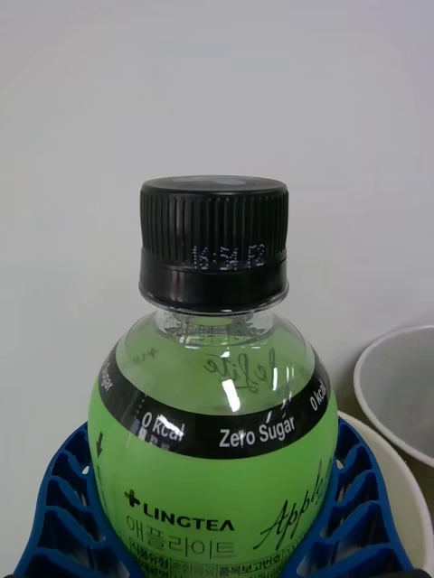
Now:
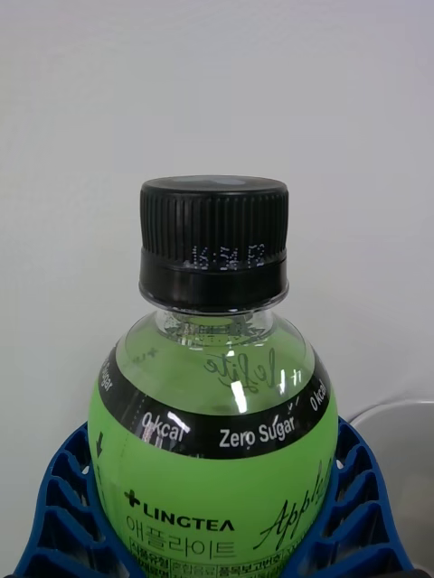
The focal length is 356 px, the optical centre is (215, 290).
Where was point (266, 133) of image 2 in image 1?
[275, 125]
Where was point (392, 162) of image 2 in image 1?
[377, 132]
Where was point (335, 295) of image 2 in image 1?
[342, 241]
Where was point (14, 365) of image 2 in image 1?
[121, 301]
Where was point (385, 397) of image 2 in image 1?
[397, 326]
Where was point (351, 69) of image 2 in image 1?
[335, 68]
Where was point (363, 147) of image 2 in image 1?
[351, 124]
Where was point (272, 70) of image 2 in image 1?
[275, 79]
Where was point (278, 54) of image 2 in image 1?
[278, 67]
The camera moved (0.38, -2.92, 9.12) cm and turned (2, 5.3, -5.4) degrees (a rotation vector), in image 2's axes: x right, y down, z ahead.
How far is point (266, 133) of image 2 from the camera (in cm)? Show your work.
Match in image 1: (275, 125)
Lens distortion: small
With the camera's turn undone = (275, 125) rotated by (-2, -5.3, 5.4) degrees = (255, 146)
Disparity in y = 146 − 133 = 13 px
Pixels from centre = 146 − 290 = -144 px
Depth = (focal length × move down − pixels from centre × move ahead) ÷ disparity = (356 × (-2.92) − (-144) × 9.12) ÷ 13 = (-1039.52 − (-1313.28)) ÷ 13 = 273.76 ÷ 13 = 21.1 cm
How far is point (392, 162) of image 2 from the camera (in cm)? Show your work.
Match in image 1: (377, 132)
Lens distortion: small
With the camera's turn undone = (377, 132) rotated by (-2, -5.3, 5.4) degrees = (350, 166)
Disparity in x = 350 − 392 = -42 px
Pixels from centre = 350 − 215 = 135 px
Depth = (focal length × move right − pixels from centre × move ahead) ÷ disparity = (356 × 0.38 − 135 × 9.12) ÷ (-42) = (135.28 − 1231.2) ÷ (-42) = -1095.92 ÷ (-42) = 26.1 cm
